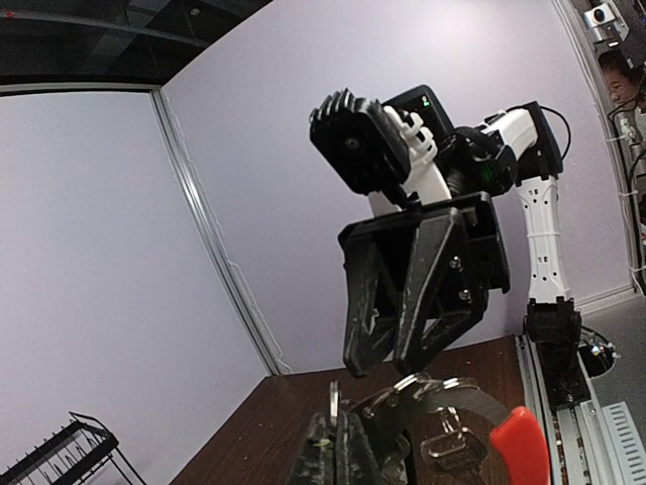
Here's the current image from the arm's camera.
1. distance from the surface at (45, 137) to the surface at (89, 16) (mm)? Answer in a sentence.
Taking depth into account, the surface at (45, 137) and the surface at (89, 16) are 2199 mm apart.
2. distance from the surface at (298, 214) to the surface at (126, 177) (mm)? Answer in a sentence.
Taking depth into account, the surface at (298, 214) and the surface at (126, 177) are 460 mm apart.
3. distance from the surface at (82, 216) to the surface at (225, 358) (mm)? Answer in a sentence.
Taking depth into account, the surface at (82, 216) and the surface at (225, 358) are 521 mm apart.
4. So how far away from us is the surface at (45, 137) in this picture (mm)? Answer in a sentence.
The estimated depth of the surface at (45, 137) from the camera is 549 mm.
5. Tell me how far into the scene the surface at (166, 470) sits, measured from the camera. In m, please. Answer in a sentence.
In camera coordinates, the surface at (166, 470) has a depth of 0.588 m.
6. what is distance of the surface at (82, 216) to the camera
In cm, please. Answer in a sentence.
From the lens, the surface at (82, 216) is about 61.2 cm away.
